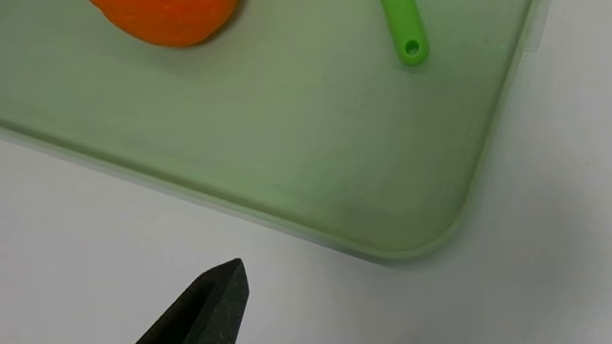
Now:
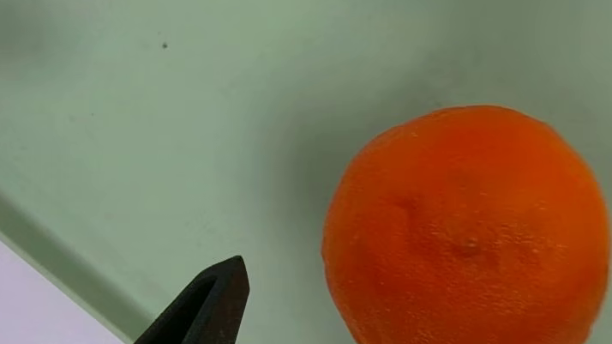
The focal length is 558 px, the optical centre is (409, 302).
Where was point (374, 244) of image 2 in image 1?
out of view
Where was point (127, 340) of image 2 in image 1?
[23, 153]
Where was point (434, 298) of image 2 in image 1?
out of view
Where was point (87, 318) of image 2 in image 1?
[0, 156]
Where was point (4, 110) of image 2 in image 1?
out of view
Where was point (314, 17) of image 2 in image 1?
out of view
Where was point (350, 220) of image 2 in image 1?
out of view
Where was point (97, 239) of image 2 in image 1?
out of view
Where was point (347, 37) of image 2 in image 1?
out of view
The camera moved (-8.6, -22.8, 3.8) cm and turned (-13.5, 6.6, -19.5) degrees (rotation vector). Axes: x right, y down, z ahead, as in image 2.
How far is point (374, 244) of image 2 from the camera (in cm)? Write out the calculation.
Same point in image 1: out of view, so can't triangulate
Depth ≈ 12.0 cm
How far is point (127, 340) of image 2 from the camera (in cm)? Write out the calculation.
Same point in image 1: (23, 153)
Lens distortion: small
Corrected for the turn = (23, 153) rotated by (13.5, -6.6, 19.5) degrees = (-26, -191)
Shift in y = -191 − 340 = -531 px
Pixels from centre = -191 − 302 = -493 px
Depth = (focal length × move down − pixels from centre × move ahead) ÷ shift = (558 × (-22.8) − (-493) × 3.8) ÷ (-531) = (-12722.4 − (-1873.4)) ÷ (-531) = -10849 ÷ (-531) = 20.4 cm
